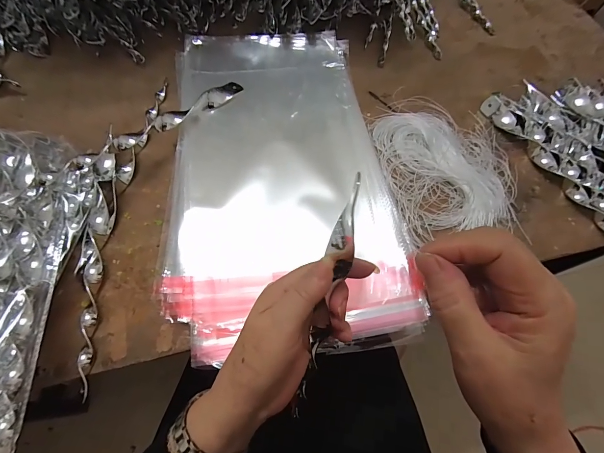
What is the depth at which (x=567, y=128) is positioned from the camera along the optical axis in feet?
1.38

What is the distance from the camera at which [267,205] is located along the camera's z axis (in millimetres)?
357

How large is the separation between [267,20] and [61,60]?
0.31 m

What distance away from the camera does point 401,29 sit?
516mm

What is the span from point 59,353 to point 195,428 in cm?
17.2

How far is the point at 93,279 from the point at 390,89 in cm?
45.4

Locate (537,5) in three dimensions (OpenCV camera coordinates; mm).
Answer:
(433, -407, 578)

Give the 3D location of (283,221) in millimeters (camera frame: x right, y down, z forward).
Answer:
(-20, -5, 348)

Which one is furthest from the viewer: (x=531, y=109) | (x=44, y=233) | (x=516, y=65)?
(x=516, y=65)

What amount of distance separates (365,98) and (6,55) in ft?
1.73

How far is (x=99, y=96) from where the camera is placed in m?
0.44

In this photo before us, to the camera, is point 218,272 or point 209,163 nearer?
point 218,272

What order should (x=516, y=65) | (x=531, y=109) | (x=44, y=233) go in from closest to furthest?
(x=44, y=233)
(x=531, y=109)
(x=516, y=65)

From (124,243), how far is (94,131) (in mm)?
166

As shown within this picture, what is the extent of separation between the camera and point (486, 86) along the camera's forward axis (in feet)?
1.57

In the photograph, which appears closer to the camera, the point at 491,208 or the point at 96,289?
the point at 96,289

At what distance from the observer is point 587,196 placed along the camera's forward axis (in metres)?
0.38

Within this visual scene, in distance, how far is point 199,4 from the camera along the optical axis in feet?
1.64

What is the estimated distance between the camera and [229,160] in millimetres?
380

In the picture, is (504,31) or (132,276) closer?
(132,276)

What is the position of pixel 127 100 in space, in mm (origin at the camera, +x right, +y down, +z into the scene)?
(-245, -176, 441)

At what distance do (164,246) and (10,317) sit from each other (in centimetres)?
12.8

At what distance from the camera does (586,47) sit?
20.93 inches
